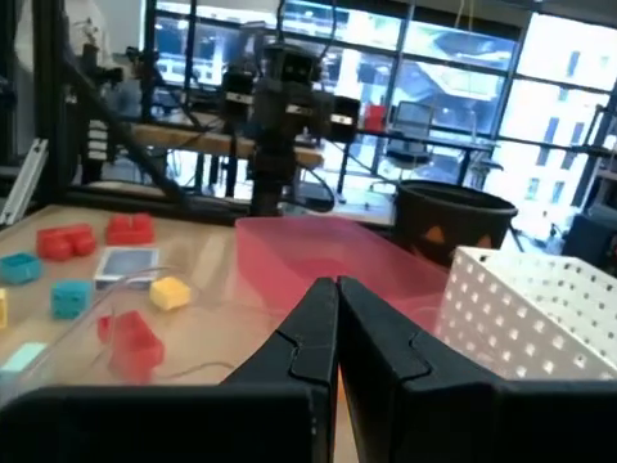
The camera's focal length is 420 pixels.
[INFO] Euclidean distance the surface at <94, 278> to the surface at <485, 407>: 50 cm
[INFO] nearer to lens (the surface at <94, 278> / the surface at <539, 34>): the surface at <94, 278>
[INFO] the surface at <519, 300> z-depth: 33 cm
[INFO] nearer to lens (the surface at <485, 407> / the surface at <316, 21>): the surface at <485, 407>
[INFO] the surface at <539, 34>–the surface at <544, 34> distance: 5 cm
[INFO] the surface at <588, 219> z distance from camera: 329 cm
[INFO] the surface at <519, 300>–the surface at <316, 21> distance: 375 cm
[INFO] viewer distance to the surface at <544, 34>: 384 cm
